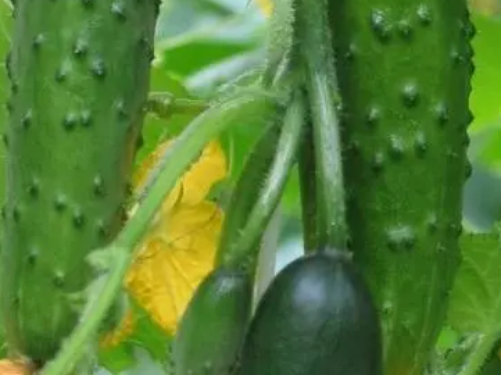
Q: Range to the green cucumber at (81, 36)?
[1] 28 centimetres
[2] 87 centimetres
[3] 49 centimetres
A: [3] 49 centimetres
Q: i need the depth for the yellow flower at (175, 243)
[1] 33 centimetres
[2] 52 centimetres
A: [2] 52 centimetres
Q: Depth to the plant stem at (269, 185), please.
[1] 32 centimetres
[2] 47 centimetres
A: [2] 47 centimetres
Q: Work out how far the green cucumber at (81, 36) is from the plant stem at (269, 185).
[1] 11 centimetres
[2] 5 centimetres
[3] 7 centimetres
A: [2] 5 centimetres
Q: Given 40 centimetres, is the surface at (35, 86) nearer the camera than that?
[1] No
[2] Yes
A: [1] No
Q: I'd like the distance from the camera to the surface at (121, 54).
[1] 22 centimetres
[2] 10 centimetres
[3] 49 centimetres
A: [3] 49 centimetres
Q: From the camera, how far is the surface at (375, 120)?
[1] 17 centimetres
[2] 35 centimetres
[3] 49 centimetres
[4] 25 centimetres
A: [3] 49 centimetres
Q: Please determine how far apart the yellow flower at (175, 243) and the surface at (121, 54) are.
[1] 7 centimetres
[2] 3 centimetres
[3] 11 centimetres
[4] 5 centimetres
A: [4] 5 centimetres
